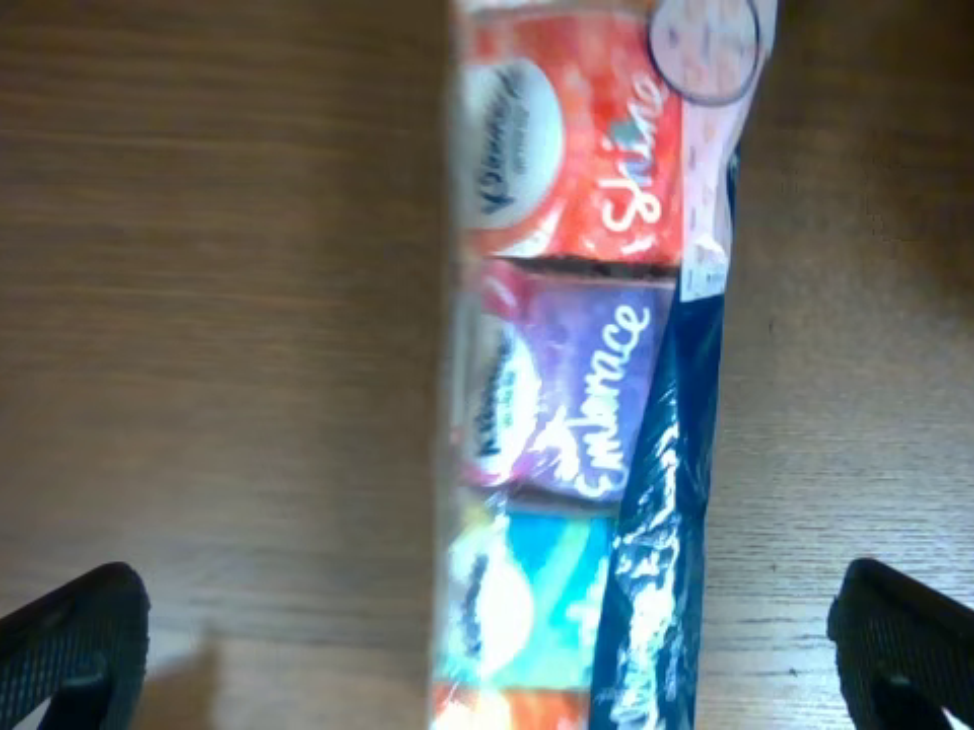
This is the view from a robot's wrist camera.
After a 180mm push forward along its pointing axis, is the end effector still shy of the packet at (601, 88)? Yes or no? No
What's the left-right and up-down distance between where the gripper is pointing and the packet at (601, 88)? Right by 19mm; up by 64mm
